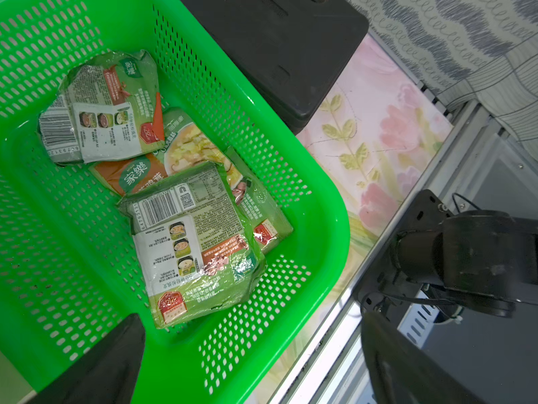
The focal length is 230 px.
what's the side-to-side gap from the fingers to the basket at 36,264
Looks like 7.5 in left.
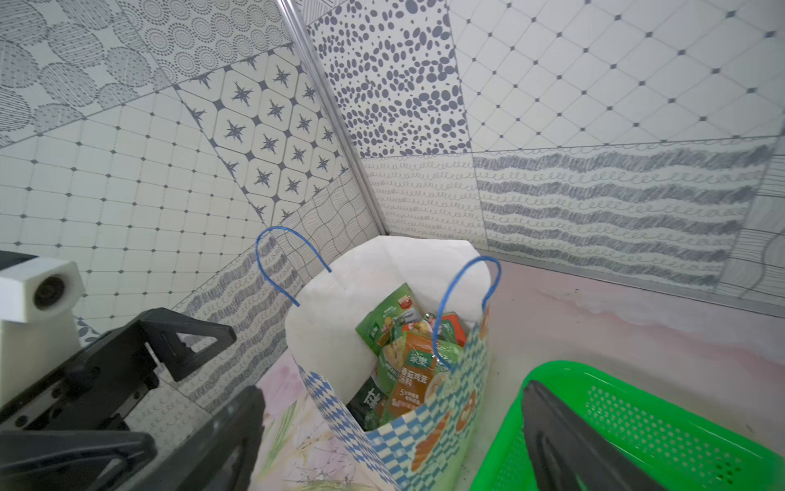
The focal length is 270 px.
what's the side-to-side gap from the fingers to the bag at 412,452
Looks like 0.9 in right.
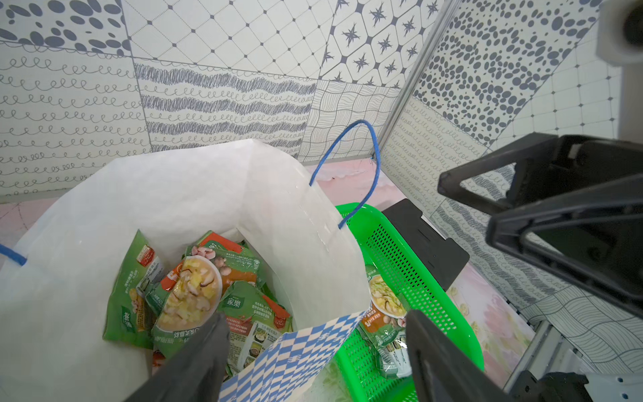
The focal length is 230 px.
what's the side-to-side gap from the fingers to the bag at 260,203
Looks like 3.8 in left.
